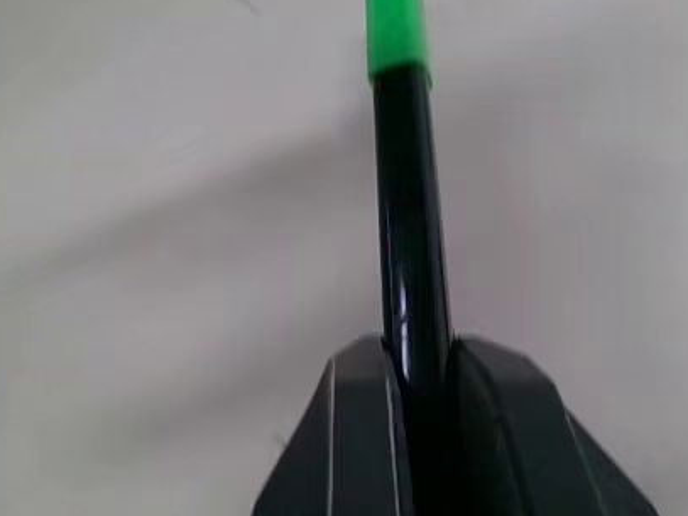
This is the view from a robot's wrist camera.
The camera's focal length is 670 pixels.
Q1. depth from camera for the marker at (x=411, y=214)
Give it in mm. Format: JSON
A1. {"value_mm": 97}

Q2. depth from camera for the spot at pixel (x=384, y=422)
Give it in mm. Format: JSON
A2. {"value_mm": 68}

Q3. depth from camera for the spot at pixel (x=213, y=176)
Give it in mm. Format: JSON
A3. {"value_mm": 160}

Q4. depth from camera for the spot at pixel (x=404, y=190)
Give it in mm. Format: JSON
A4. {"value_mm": 99}

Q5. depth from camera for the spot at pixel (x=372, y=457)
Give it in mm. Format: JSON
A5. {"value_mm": 64}

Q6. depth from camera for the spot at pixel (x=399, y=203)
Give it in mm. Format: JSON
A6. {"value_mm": 98}

